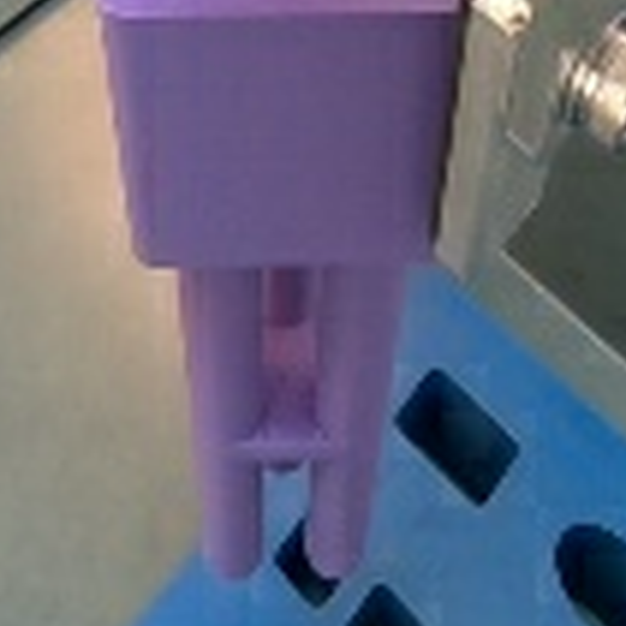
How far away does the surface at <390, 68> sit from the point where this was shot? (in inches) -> 4.9 in
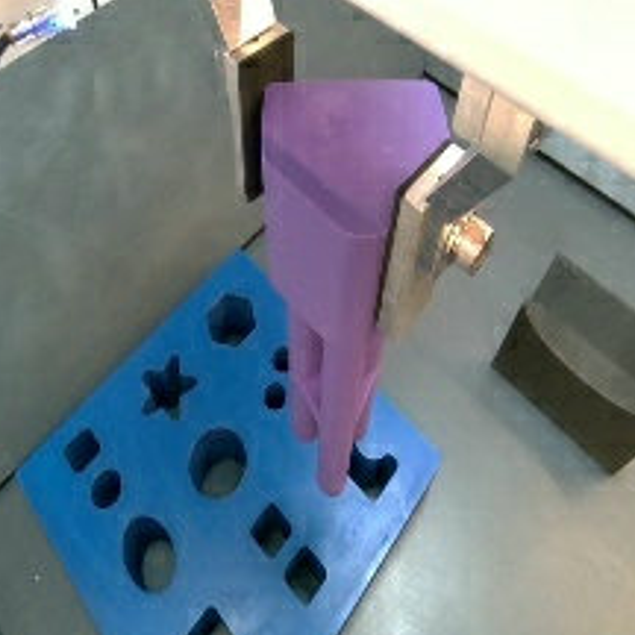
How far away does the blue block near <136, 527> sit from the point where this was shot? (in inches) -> 12.8 in
